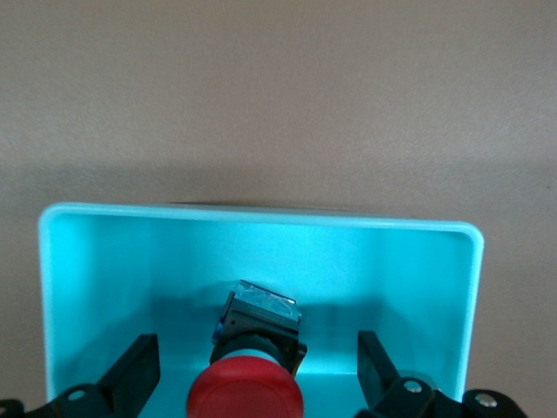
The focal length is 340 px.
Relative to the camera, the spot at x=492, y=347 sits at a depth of 18.9 cm.
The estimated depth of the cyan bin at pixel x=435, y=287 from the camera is 13.1 cm.
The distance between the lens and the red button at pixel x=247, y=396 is 10.3 cm.
